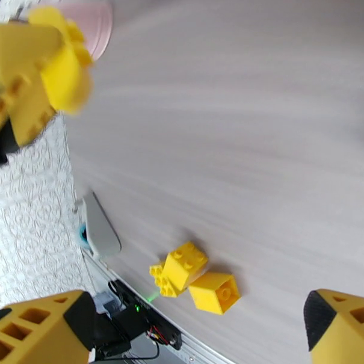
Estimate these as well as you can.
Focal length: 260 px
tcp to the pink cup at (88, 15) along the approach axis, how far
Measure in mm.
248 mm forward.
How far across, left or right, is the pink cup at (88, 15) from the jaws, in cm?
Looks like 14.6 cm to the left.
